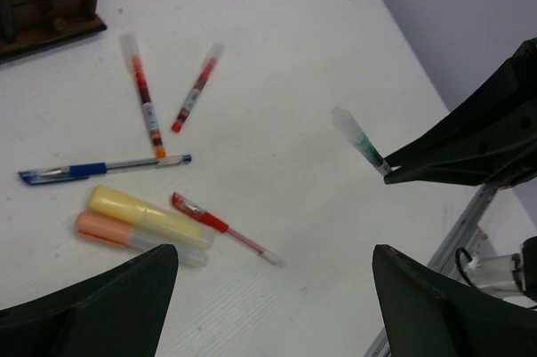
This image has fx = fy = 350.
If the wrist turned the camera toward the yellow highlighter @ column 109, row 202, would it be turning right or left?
left
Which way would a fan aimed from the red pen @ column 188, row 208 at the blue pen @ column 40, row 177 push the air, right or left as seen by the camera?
left
